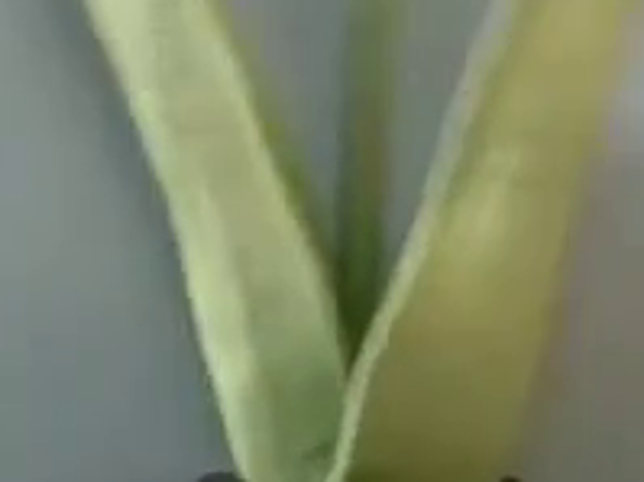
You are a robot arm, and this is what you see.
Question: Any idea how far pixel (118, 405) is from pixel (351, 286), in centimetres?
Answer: about 2.3 cm

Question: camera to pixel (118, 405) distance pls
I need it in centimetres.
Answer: about 9.0 cm

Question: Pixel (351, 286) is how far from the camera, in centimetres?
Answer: about 9.4 cm

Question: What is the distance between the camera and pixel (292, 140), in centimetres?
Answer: about 9.4 cm

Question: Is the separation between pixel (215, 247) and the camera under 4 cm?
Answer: no

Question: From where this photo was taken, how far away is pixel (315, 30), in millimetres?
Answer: about 95 mm

